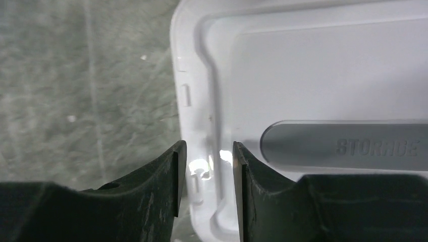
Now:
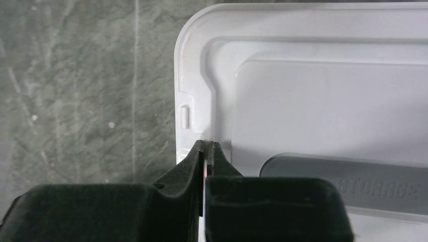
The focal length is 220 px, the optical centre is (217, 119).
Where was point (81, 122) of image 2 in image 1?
[37, 117]
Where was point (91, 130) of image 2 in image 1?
[50, 126]
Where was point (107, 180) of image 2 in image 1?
[74, 179]
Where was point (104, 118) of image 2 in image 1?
[63, 112]
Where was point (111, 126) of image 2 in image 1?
[72, 120]
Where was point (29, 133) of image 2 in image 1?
out of view
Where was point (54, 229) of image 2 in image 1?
on the gripper
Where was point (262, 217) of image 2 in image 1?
on the gripper
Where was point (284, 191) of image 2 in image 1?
on the gripper
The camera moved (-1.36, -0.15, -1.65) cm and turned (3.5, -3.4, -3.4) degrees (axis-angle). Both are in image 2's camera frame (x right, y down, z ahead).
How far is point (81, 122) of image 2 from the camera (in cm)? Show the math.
Match in image 1: (37, 117)
Lens distortion: small
With the camera's turn undone = (37, 117) rotated by (-3.5, 3.4, 3.4) degrees = (58, 120)
Disparity in x = 58 - 81 = -23 px
Pixels from centre = 58 - 217 = -159 px
Depth = (focal length × move right - pixels from centre × move ahead) / disparity = (220 × (-1.36) - (-159) × (-1.65)) / (-23) = (-299.2 - 262.35) / (-23) = -561.55 / (-23) = 24.4 cm
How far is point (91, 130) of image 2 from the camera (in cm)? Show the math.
Match in image 1: (50, 126)
Lens distortion: small
With the camera's turn undone = (50, 126) rotated by (-3.5, 3.4, 3.4) degrees = (69, 130)
Disparity in x = 69 - 91 = -22 px
Pixels from centre = 69 - 217 = -148 px
Depth = (focal length × move right - pixels from centre × move ahead) / disparity = (220 × (-1.36) - (-148) × (-1.65)) / (-22) = (-299.2 - 244.2) / (-22) = -543.4 / (-22) = 24.7 cm
